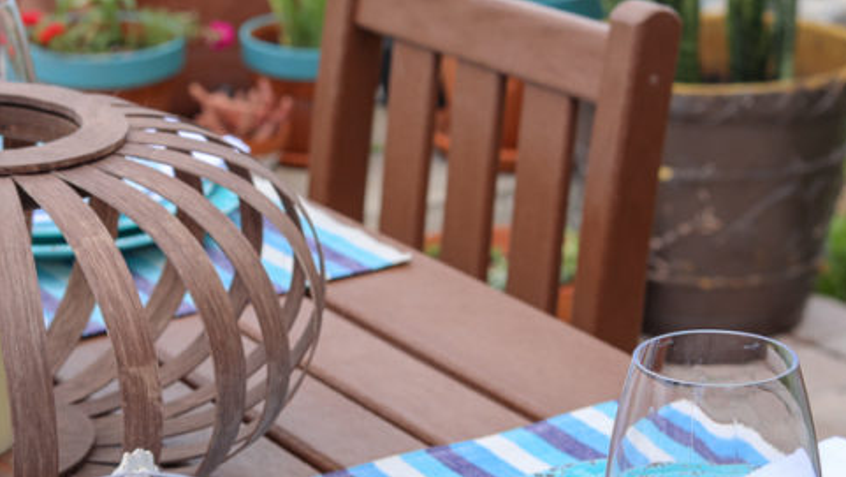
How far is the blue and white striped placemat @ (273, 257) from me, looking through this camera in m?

Around 1.95 m.

